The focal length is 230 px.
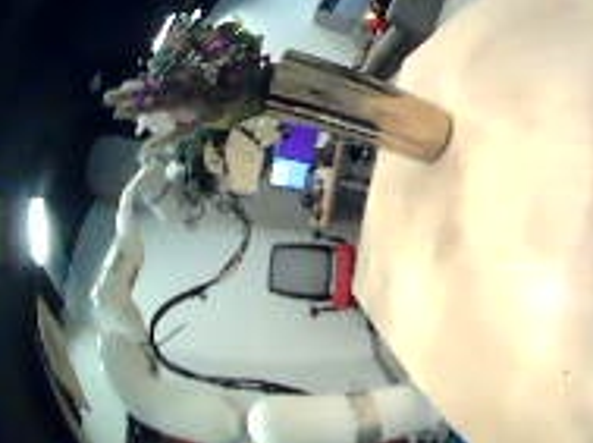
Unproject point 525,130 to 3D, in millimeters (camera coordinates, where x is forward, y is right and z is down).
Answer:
(160, 229, -110)

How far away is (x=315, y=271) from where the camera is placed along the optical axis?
1.997 metres

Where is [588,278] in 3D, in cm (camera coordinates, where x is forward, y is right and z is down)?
(7.7, 20.7, 4.8)

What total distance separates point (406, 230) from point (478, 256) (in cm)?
20.4

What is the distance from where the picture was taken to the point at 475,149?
24.6 centimetres

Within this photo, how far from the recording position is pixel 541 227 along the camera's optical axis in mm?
131

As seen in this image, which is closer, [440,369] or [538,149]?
[538,149]

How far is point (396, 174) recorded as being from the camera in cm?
50.7

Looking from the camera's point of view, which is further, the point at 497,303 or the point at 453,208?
the point at 453,208

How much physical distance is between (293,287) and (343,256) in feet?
1.619

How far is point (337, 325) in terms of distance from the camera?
2241 millimetres

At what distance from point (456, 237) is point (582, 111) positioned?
0.223 meters

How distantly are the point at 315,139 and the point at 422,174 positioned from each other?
174.9cm

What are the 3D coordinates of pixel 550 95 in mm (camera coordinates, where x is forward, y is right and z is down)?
(126, 237, -147)

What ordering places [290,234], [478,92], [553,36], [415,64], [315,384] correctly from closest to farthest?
1. [553,36]
2. [478,92]
3. [415,64]
4. [315,384]
5. [290,234]

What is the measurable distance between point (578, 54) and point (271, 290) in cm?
211.1

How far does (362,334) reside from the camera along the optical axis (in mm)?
2212

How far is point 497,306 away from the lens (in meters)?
0.175

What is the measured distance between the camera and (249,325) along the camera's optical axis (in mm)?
2050

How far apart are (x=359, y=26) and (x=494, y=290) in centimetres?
463.0

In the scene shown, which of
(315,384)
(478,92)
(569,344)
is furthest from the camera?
(315,384)

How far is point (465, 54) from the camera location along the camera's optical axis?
0.301 meters

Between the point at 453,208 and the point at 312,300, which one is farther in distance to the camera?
the point at 312,300
